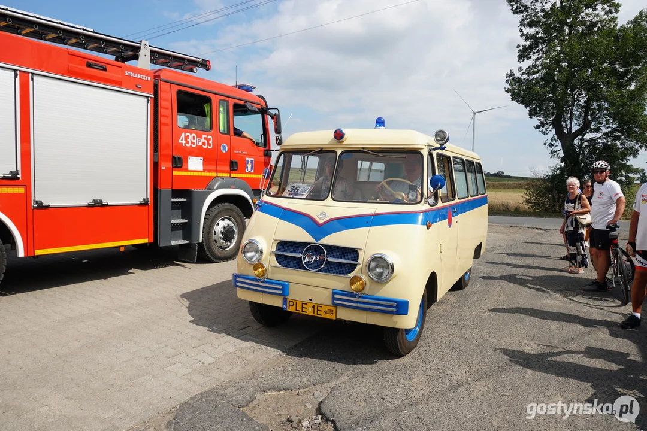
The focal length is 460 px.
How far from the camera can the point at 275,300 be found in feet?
14.7

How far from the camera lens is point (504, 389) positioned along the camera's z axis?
377 cm

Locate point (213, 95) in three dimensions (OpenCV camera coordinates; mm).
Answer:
(-1971, -2153, 8211)

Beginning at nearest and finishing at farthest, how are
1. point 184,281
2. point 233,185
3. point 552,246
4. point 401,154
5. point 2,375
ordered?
point 2,375 < point 401,154 < point 184,281 < point 233,185 < point 552,246

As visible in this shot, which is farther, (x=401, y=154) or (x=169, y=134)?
(x=169, y=134)

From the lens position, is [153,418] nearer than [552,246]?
Yes

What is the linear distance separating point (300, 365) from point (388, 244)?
1375 mm

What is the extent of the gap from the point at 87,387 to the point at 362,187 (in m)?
3.08

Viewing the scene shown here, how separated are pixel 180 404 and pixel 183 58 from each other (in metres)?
6.85

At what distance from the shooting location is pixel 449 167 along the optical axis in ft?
18.3

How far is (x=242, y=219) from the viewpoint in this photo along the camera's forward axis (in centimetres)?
893

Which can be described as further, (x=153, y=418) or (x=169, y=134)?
(x=169, y=134)

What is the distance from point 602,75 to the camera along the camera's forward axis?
23234mm

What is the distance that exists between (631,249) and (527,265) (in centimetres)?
455

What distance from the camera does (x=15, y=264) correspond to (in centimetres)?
804

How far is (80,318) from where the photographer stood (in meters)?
5.33

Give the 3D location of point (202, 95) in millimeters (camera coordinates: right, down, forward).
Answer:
(-2118, -2097, 7996)

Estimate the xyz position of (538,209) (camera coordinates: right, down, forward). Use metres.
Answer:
(12.38, -0.33, 26.41)

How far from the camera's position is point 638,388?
153 inches

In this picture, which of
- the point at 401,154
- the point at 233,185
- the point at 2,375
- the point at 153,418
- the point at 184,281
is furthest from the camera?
the point at 233,185

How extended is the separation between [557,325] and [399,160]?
114 inches

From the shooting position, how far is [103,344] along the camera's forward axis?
4547 mm

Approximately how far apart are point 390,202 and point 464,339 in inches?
68.6
